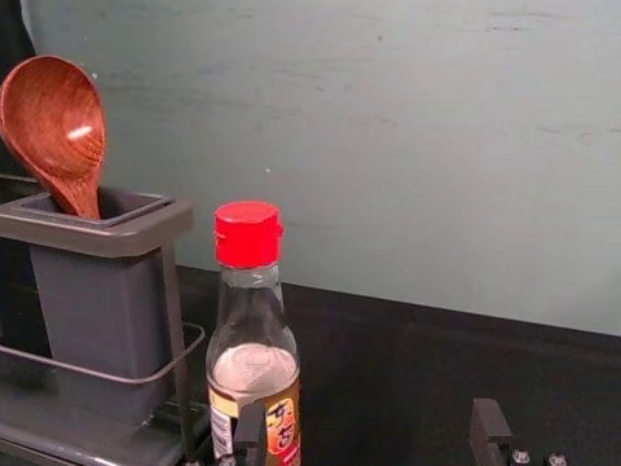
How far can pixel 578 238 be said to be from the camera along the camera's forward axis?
0.72m

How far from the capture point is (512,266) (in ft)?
2.52

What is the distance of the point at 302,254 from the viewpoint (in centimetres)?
88.8

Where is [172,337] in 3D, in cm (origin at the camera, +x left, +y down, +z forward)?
(7.3, 5.6, 27.6)

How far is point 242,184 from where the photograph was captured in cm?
87.7

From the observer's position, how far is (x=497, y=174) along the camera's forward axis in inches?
28.72

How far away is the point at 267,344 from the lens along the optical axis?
0.821ft

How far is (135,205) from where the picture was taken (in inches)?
11.31

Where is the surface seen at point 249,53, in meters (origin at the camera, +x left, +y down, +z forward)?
(0.095, -0.278, 0.793)

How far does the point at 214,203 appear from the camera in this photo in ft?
2.99

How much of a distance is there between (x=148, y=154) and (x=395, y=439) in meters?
0.73

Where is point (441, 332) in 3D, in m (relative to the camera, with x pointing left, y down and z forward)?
(-0.119, 0.090, 0.457)

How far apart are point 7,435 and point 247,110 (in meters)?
0.61

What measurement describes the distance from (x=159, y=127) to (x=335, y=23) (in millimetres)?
358

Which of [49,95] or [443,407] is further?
[443,407]

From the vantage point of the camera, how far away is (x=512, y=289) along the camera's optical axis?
783mm

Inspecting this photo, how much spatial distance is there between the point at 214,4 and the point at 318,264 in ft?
1.47

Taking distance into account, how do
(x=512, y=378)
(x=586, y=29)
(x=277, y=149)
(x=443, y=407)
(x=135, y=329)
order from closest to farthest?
(x=135, y=329)
(x=443, y=407)
(x=512, y=378)
(x=586, y=29)
(x=277, y=149)

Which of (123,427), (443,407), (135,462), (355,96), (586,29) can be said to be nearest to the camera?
(135,462)

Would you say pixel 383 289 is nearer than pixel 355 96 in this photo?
No

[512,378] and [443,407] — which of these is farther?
[512,378]

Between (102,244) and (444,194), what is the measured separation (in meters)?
0.61

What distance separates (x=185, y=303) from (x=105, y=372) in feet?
0.77
